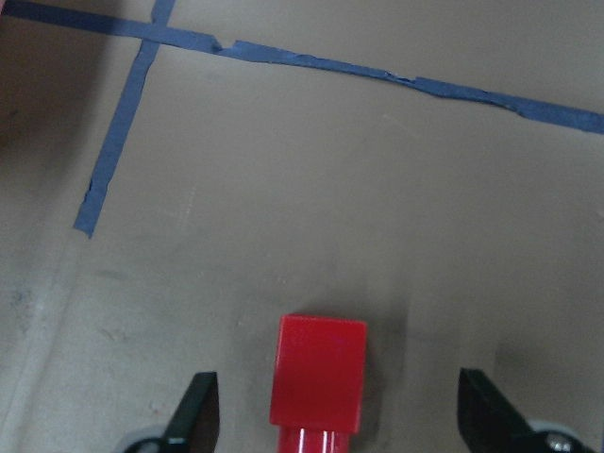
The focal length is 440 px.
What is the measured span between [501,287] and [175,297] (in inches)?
5.57

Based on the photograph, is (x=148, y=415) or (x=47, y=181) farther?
(x=47, y=181)

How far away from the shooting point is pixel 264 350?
186mm

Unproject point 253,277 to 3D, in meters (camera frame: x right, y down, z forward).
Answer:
(-0.024, 0.024, 0.192)

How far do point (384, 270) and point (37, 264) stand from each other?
157mm

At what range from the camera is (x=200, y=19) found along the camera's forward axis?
0.220 m

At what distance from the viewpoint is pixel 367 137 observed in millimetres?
202

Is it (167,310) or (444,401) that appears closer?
(444,401)

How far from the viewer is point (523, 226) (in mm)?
190

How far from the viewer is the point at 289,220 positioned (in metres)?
0.197

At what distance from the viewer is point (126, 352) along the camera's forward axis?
0.189 meters

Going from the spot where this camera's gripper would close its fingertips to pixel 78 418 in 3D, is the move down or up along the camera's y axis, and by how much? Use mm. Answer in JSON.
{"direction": "down", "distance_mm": 23}

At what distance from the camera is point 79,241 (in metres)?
0.200

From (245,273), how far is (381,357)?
68 mm

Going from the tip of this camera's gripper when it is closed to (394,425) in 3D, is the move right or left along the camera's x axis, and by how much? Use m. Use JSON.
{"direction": "right", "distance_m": 0.024}

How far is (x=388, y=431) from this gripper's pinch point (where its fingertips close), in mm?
37

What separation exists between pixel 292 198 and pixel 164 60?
96 millimetres

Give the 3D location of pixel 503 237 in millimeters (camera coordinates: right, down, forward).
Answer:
(85, 6, 190)

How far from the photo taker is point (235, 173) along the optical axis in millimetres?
202

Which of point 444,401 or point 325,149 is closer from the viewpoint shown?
point 444,401

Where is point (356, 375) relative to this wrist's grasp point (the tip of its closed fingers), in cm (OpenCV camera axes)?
(0.6, -0.7, -0.8)

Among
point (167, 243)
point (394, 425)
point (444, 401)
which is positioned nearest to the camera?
point (444, 401)

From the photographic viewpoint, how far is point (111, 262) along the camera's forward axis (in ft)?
0.647

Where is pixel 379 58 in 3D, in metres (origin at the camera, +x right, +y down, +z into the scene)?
(0.035, -0.080, 0.210)

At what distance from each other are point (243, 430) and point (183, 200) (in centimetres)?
10.3

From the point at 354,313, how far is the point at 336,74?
11.3cm

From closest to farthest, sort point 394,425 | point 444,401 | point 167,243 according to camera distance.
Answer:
point 444,401 < point 394,425 < point 167,243
